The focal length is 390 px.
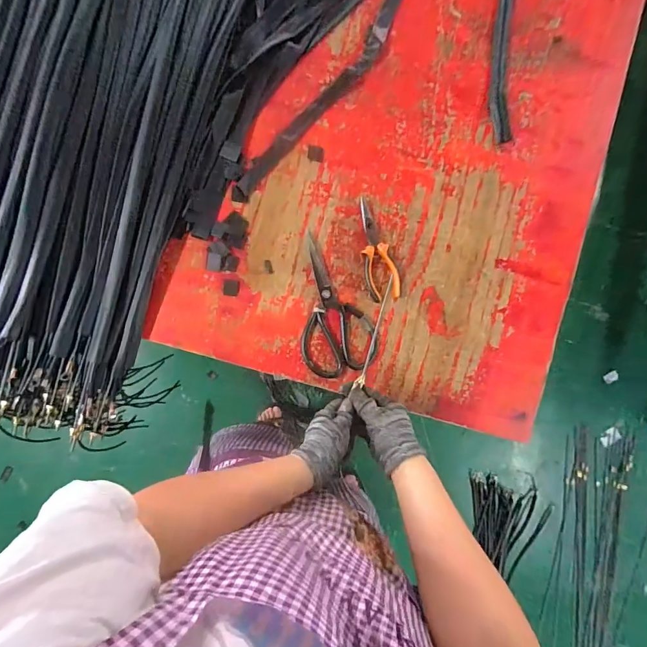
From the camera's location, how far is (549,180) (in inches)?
27.25

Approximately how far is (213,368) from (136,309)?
79.2 centimetres

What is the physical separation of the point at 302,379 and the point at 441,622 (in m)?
0.349

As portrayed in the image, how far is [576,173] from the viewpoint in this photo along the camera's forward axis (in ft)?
2.281

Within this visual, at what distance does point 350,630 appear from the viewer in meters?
0.269

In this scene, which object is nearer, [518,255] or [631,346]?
[518,255]

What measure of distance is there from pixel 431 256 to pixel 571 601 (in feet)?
4.934

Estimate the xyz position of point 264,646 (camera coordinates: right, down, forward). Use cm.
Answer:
(-3.6, 19.4, 22.4)

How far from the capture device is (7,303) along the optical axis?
0.520 meters

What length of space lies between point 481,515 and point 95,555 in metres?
1.445

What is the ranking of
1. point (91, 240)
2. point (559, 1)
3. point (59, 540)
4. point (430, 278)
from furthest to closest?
point (559, 1)
point (430, 278)
point (91, 240)
point (59, 540)

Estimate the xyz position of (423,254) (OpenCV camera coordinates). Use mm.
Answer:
(155, -109, 656)

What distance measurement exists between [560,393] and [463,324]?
1.057 m

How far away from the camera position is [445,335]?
0.654 m

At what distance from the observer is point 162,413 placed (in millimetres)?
1321

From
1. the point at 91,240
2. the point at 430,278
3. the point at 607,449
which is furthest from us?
the point at 607,449

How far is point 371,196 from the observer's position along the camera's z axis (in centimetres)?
65.3

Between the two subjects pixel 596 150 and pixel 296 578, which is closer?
pixel 296 578

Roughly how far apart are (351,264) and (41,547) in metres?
0.527

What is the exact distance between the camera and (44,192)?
21.50 inches

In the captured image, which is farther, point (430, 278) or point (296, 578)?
point (430, 278)

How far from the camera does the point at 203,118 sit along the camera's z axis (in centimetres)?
61.2

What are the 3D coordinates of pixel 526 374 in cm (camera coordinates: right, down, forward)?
(32.5, 8.5, 67.0)
